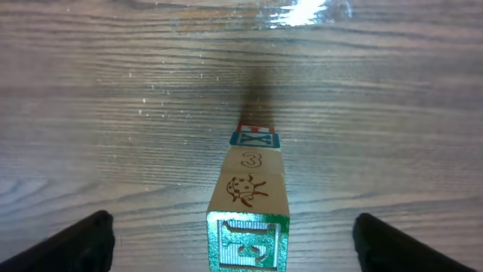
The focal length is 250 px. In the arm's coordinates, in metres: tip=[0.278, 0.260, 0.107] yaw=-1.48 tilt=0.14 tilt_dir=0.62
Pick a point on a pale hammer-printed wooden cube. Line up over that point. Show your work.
Pale hammer-printed wooden cube: pixel (247, 159)
Spot straight below the gripper: (239, 218)
Offset right in the image: about 0.001 m
Offset up in the image: about 0.009 m
Image right, in the arm's axes = (cos(yaw), sin(yaw)) = (cos(-1.48), sin(-1.48)) = (0.091, -0.996)
Image up, in the arm's axes = (-sin(yaw), cos(yaw)) = (0.996, 0.091)
Move = offset right * image right + offset up * image up = 0.001 * (0.091, -0.996) + 0.009 * (0.996, 0.091) = (0.009, 0.000) m
New position = tip + move = (0.278, 0.260) + (0.009, 0.000) = (0.287, 0.260) m
Length of the move = sqrt(0.009^2 + 0.000^2) = 0.009 m
Lined up before moving (within 0.02 m)? 0.009 < 0.02, so yes
